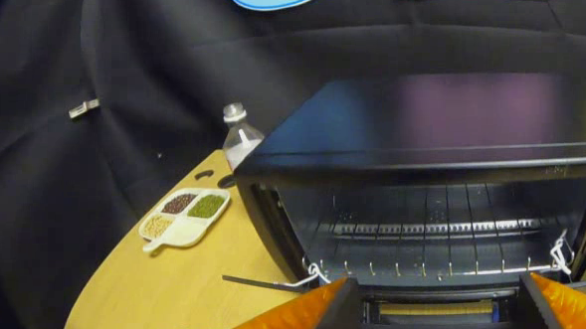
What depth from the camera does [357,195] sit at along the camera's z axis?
37.9 centimetres

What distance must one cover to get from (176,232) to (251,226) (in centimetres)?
13.4

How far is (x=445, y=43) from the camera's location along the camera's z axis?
0.575 meters

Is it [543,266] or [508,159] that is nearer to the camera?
[508,159]

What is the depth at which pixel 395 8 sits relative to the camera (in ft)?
1.899

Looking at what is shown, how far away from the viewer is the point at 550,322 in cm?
7.5

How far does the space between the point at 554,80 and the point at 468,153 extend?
0.212 metres

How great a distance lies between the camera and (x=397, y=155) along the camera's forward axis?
19.3 cm

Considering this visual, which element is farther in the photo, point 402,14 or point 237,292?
point 402,14

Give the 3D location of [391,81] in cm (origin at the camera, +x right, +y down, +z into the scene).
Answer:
(10.5, -10.8, 34.1)

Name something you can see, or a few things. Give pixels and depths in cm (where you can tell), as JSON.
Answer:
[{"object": "wire rack", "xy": [430, 245]}, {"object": "black toaster oven", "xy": [458, 179], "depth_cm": 17.1}, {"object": "clear bottle", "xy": [241, 133]}]

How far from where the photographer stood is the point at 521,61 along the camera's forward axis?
527 mm

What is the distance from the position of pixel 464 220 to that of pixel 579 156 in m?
0.198

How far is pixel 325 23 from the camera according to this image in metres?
0.645

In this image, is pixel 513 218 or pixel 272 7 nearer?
pixel 513 218

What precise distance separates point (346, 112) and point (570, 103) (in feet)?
0.655

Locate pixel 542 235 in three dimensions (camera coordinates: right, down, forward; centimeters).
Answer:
(24.7, 9.1, 25.5)

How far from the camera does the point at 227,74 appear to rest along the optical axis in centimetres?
77.0
